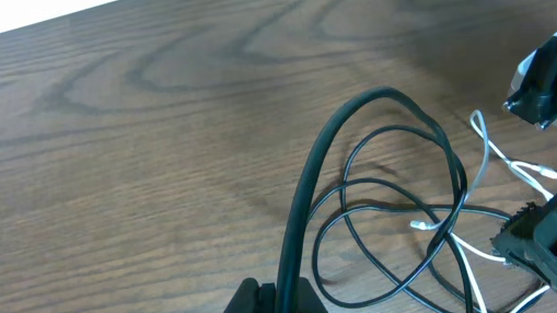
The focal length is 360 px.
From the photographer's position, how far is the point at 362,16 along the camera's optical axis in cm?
40.2

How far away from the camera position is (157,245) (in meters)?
0.340

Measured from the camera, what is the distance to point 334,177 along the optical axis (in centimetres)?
35.6

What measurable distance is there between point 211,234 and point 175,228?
0.119ft

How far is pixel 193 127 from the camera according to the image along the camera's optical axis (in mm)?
370

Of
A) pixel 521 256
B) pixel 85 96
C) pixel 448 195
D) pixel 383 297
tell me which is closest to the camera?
pixel 521 256

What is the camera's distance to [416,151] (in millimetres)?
363

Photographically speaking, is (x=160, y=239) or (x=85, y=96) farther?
(x=85, y=96)

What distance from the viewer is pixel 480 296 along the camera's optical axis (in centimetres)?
32.7

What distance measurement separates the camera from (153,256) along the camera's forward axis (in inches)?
13.29

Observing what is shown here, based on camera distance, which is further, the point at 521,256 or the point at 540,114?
the point at 521,256

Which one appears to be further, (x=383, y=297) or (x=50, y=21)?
(x=50, y=21)

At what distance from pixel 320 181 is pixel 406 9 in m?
0.220

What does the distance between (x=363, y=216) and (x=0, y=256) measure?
1.173 feet

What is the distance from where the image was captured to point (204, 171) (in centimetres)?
35.8

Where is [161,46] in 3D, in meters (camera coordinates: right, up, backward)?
(-0.129, 0.120, -0.394)

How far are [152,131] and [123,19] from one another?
0.140 meters

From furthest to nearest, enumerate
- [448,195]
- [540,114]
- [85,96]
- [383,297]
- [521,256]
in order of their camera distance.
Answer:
[85,96] > [448,195] > [383,297] > [521,256] > [540,114]

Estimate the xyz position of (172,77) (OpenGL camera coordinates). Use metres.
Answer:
(-0.114, 0.085, -0.384)

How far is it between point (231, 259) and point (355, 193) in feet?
0.450

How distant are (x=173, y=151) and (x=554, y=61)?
12.20 inches

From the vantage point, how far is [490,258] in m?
0.335

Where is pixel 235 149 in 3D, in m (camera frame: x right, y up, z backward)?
(-0.044, 0.007, -0.364)
